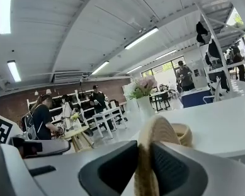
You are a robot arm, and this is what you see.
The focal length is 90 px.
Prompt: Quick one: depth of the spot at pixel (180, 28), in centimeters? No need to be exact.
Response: 256 centimeters.

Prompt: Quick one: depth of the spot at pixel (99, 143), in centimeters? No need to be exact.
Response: 268 centimeters.

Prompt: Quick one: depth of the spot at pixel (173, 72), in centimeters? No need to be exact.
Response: 407 centimeters.

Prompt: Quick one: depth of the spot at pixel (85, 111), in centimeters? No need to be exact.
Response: 439 centimeters.

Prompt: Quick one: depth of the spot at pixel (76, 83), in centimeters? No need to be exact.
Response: 466 centimeters.

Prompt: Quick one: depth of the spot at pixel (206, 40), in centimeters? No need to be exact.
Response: 113 centimeters.

